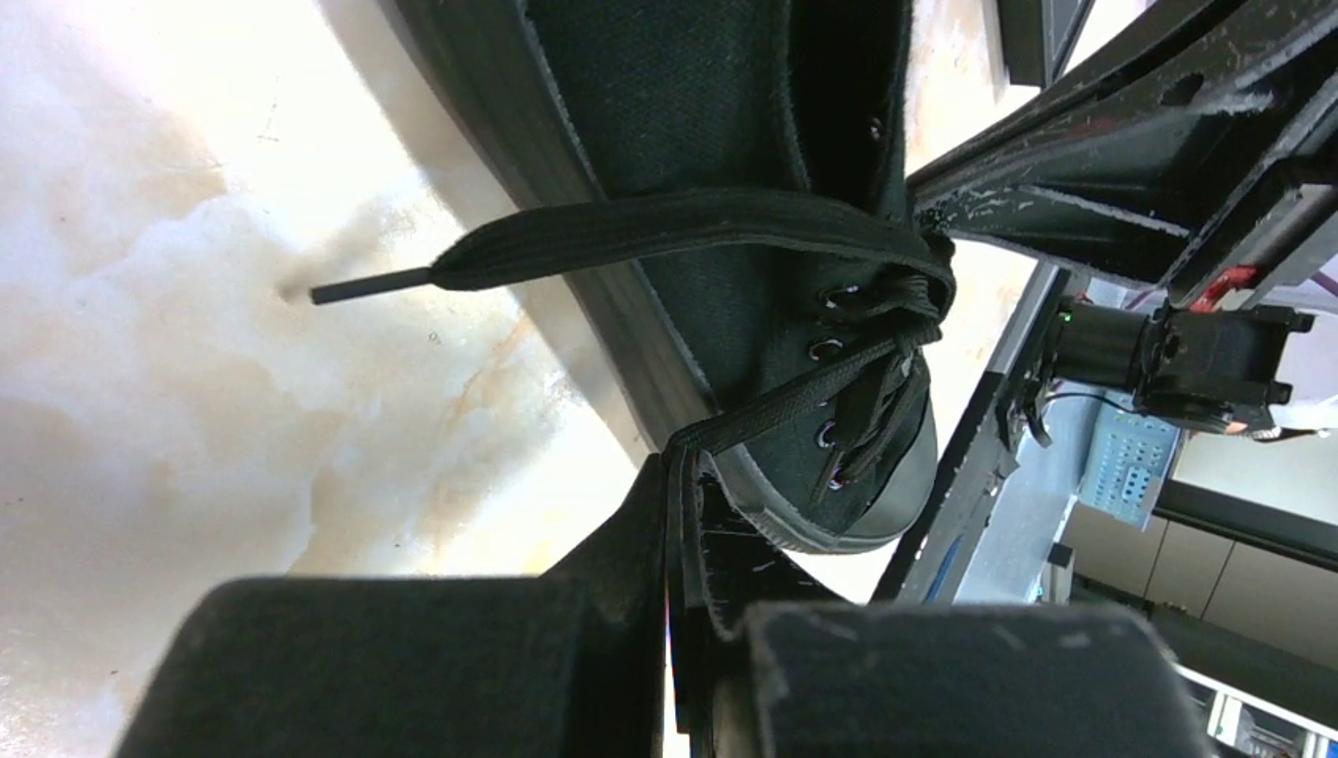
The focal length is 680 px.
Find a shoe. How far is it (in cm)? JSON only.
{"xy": [680, 125], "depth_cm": 11.0}
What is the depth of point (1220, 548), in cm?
403.0
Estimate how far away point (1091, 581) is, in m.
4.571
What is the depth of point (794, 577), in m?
0.086
